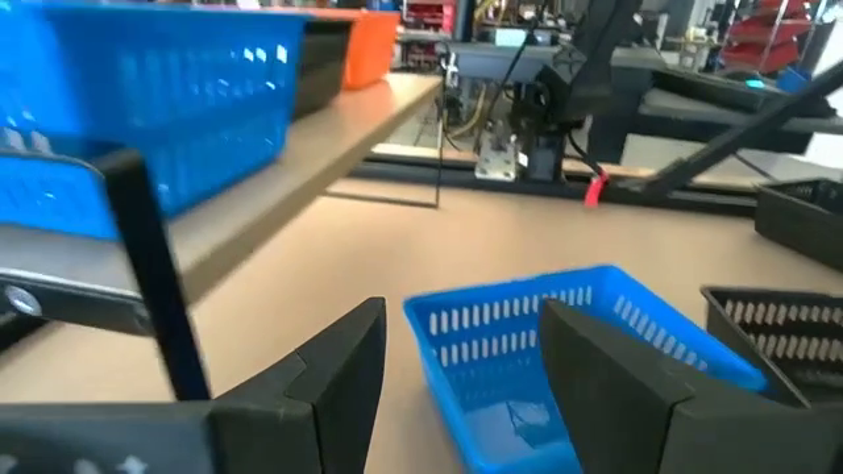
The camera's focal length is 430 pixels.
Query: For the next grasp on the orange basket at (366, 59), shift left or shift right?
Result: left
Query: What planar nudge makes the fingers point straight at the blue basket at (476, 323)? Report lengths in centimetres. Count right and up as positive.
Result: (2.1, -8.4)
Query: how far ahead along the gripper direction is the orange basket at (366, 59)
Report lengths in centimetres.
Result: 28.7
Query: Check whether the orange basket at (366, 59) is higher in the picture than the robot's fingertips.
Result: yes
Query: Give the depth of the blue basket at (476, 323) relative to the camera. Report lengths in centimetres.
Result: 26.7
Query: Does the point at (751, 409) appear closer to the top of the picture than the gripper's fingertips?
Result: no
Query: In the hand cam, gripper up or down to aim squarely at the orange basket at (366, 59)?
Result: up
